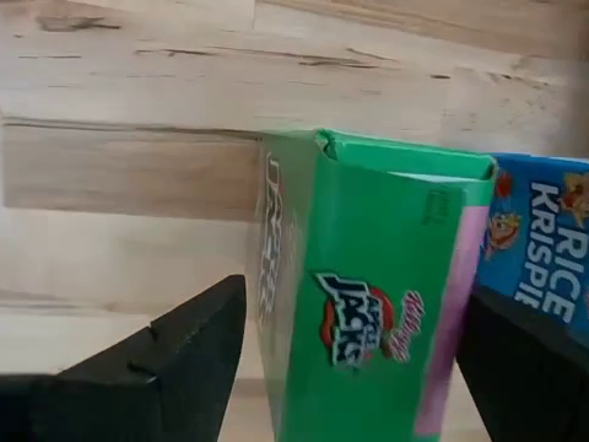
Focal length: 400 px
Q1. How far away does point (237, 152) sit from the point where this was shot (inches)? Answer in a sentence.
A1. The depth of point (237, 152) is 7.4 in.

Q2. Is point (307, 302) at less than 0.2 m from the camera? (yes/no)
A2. yes

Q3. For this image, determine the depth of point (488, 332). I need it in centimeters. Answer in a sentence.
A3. The distance from the camera to point (488, 332) is 8.0 cm.

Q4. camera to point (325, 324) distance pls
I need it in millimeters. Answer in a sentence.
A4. The depth of point (325, 324) is 85 mm.

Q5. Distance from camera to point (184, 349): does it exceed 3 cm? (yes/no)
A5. yes

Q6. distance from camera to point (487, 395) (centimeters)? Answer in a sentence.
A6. Point (487, 395) sits 8.1 cm from the camera.

